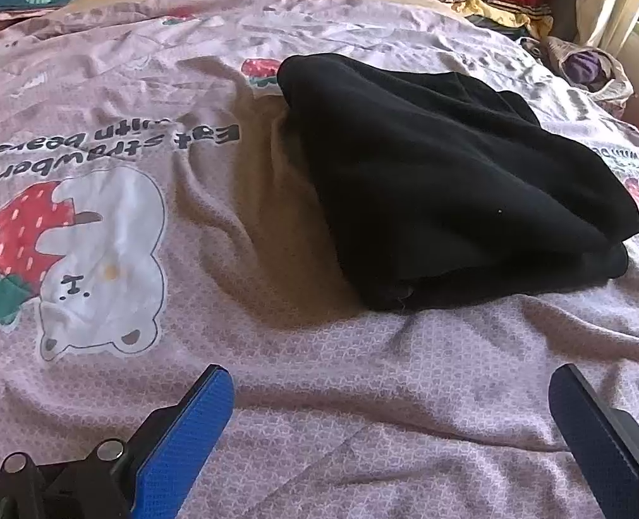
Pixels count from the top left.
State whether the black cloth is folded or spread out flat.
folded
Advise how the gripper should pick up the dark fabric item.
Pinch several layers together at a thick folded edge and lift slowly so it stays folded.
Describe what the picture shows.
A folded black cloth lies on a wrinkled pinkish sheet printed with a white bear and strawberries, with two gripper fingers in the foreground.
Distance, the spot at pixel (346, 159) to the black garment located at (453, 184) in centimetres?
6.0 centimeters
For the spot at pixel (346, 159) and the black garment located at (453, 184), whose distance to the camera is larger?
the spot at pixel (346, 159)
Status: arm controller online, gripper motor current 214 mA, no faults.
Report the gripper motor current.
214 mA
